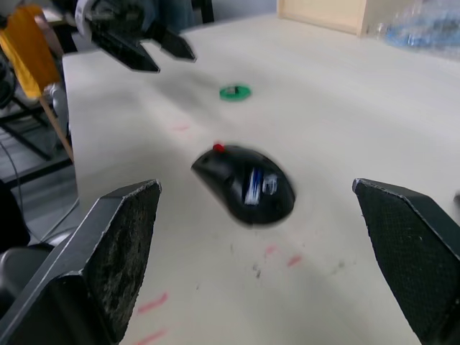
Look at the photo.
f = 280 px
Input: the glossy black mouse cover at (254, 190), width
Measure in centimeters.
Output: I'd estimate 5.8 cm.
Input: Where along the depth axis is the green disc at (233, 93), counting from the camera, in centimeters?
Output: I'd say 41.7 cm.
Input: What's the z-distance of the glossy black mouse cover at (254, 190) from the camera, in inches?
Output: 9.0 in from the camera.
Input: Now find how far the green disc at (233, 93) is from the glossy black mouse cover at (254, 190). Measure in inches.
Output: Straight line: 9.0 in.
